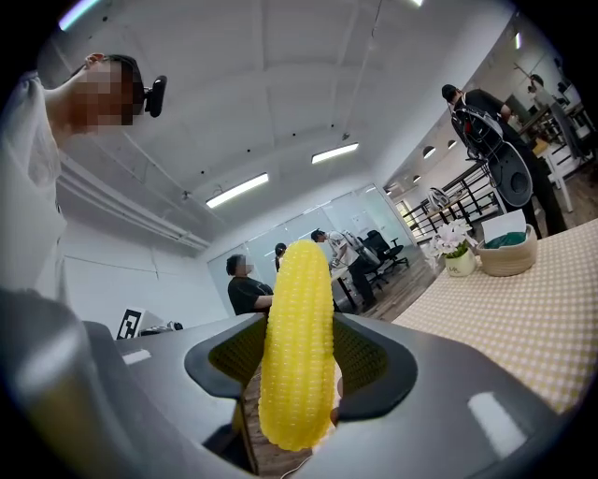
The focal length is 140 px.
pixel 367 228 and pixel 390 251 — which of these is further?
pixel 367 228

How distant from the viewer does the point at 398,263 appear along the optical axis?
2850 mm

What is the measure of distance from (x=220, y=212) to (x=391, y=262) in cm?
457.5

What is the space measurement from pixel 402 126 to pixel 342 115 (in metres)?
1.446

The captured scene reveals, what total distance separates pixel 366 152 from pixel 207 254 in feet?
17.505

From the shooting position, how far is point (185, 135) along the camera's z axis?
5.080ft

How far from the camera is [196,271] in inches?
109.66

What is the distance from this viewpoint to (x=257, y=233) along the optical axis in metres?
3.321

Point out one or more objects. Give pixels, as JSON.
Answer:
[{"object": "corn cob", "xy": [296, 373]}]

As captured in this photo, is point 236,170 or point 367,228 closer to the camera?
point 236,170

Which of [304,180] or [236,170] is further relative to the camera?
[304,180]

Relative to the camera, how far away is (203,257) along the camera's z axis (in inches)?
121.13

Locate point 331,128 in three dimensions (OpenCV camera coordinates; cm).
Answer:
(80.0, -284.1, 292.0)

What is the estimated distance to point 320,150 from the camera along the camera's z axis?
3172mm

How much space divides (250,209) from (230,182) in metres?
0.851

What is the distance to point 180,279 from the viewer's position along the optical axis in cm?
219.7

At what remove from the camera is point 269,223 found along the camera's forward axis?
339.9 centimetres

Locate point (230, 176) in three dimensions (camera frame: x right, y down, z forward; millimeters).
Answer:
(-1443, -1387, 2632)
